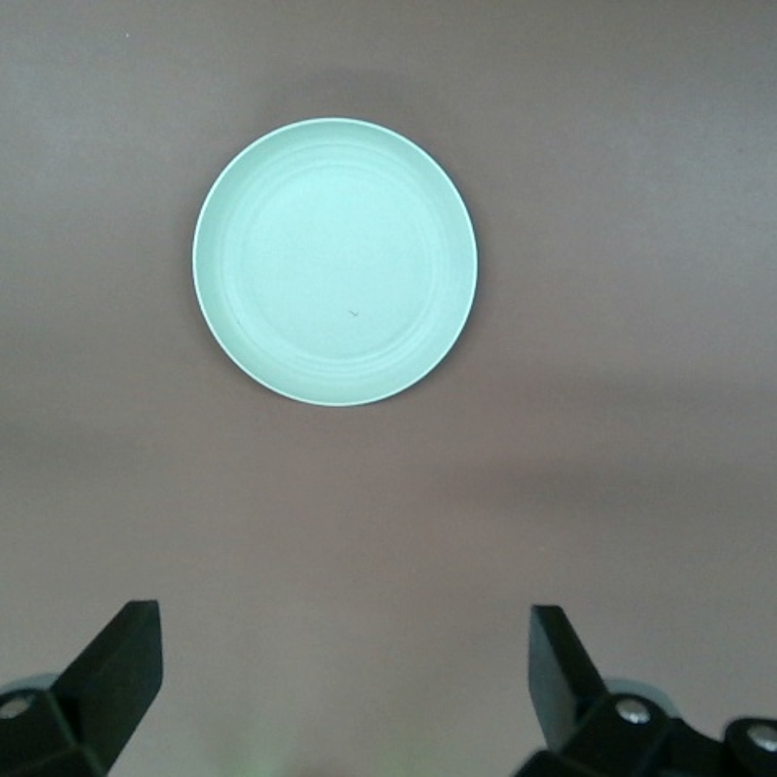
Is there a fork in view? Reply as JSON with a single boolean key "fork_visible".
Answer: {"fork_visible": false}
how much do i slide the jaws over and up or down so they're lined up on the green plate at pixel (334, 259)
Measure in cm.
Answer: Left: 3.4 cm, then up: 12.6 cm
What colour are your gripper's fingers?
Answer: My gripper's fingers are black.
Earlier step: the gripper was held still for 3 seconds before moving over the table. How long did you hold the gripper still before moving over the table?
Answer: 3 seconds
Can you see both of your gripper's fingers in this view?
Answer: Yes, both gripper fingers are visible at the bottom of the view.
